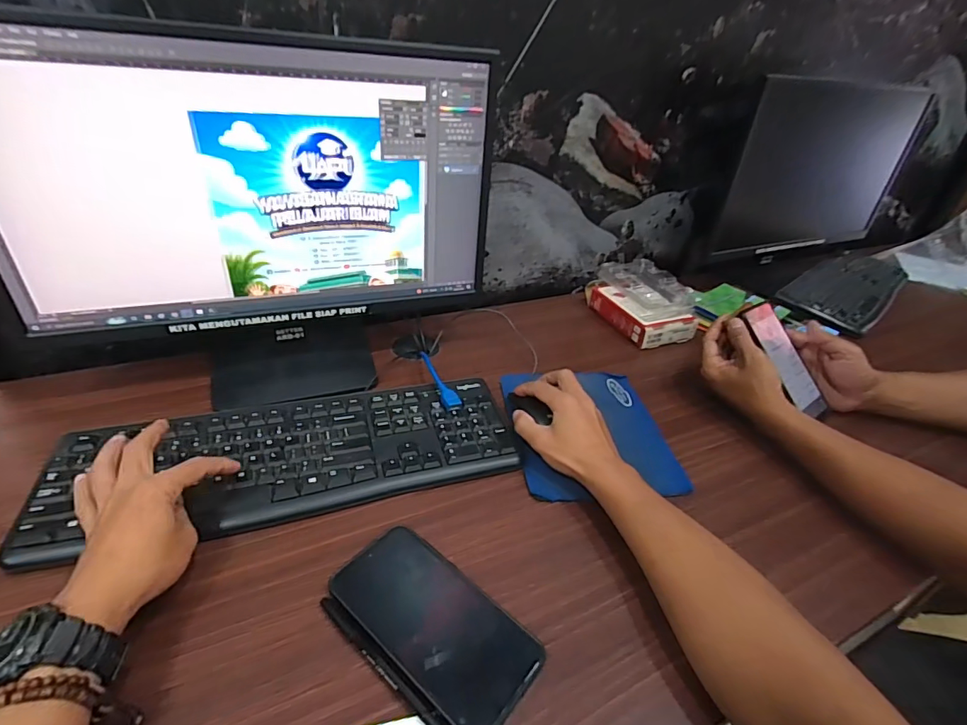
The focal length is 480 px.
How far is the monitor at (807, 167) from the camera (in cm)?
94.7
